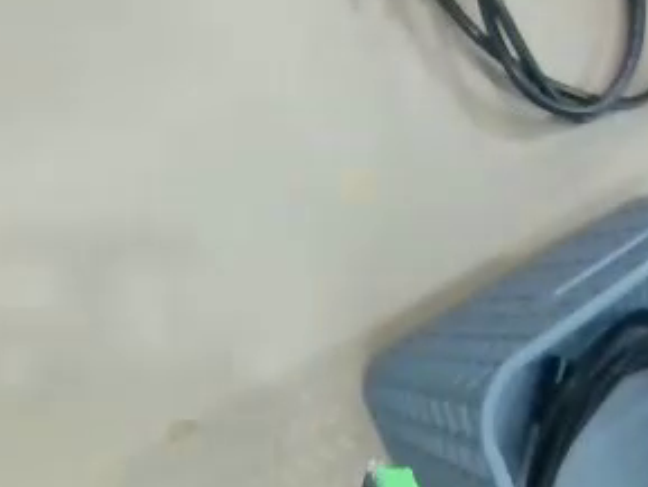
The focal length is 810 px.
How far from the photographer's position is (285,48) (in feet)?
1.193

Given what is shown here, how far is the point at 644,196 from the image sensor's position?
413 millimetres

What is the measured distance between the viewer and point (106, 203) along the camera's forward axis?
13.13 inches

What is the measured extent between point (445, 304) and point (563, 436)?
0.282 ft

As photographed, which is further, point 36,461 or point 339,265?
point 339,265

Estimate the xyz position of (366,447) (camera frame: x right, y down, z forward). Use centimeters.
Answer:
(2.1, 9.2, 36.5)

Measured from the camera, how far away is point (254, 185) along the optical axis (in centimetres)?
35.5

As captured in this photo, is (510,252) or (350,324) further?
(510,252)

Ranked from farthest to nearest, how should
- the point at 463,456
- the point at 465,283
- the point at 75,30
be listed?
the point at 465,283, the point at 75,30, the point at 463,456

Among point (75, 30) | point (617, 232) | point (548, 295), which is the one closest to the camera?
point (548, 295)

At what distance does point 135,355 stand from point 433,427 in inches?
4.99

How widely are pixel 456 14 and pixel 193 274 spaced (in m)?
0.176

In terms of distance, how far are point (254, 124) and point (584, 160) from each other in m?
0.177

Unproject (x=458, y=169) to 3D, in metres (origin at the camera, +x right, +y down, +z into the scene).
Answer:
(0.065, -0.035, 0.388)

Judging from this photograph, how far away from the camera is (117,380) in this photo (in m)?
0.330

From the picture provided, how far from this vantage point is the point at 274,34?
362mm

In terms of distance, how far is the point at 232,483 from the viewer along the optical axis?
34.3 cm

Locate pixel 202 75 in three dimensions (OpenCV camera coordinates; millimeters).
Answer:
(-52, -74, 350)

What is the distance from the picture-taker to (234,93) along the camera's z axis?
1.163ft

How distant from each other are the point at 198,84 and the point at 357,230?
96 mm

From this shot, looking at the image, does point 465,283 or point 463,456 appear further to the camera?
point 465,283

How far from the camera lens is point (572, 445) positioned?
15.63 inches

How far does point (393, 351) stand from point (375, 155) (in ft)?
0.292
